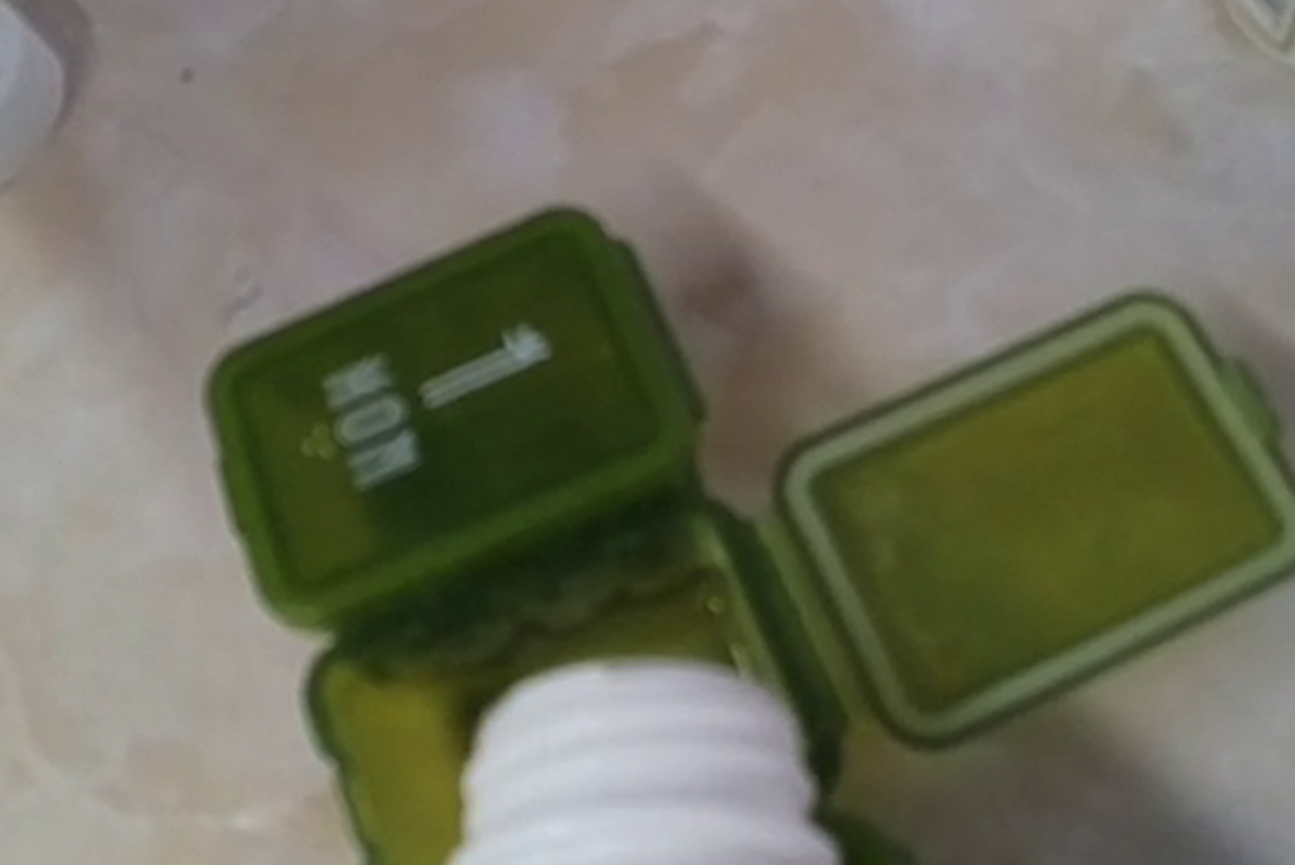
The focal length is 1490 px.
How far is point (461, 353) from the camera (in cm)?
13.1
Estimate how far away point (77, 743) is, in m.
0.145
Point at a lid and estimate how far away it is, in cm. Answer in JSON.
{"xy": [1032, 517], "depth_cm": 12.1}
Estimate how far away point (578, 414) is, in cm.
12.6
